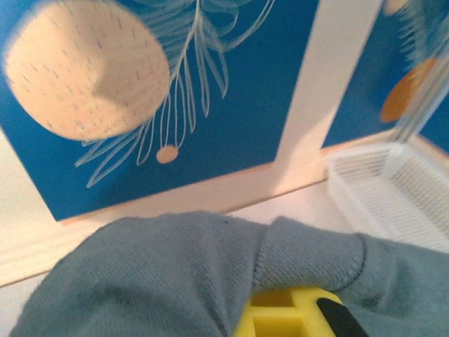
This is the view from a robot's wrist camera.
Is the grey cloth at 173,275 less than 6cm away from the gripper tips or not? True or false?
true
